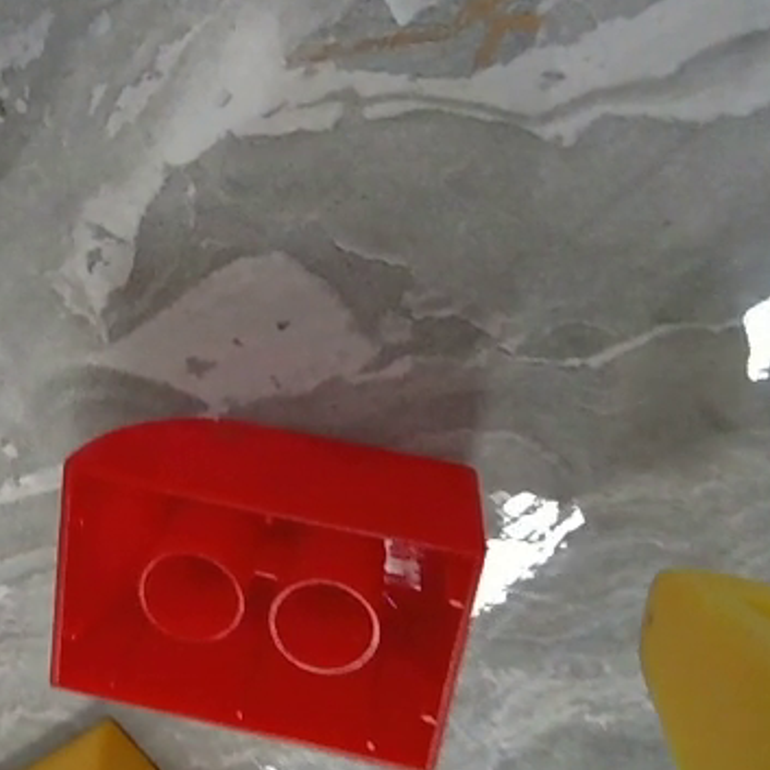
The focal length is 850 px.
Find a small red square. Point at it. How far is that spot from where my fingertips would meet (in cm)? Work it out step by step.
Where the fingertips would meet: pixel (287, 617), depth ≈ 9.3 cm
Small red square: pixel (223, 609), depth ≈ 10.1 cm
Forward = object depth − fingertip depth = 10.1 − 9.3 = 0.8 cm
Right of the fingertips ≈ -0.8 cm
Down from the fingertips ≈ 0.2 cm
Total distance = √(forward² + right² + down²) = √(0.8² + (-0.8)² + 0.2²) = 1.1 cm
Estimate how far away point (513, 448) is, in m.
0.111
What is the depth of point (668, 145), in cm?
9.8
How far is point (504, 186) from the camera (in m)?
0.102
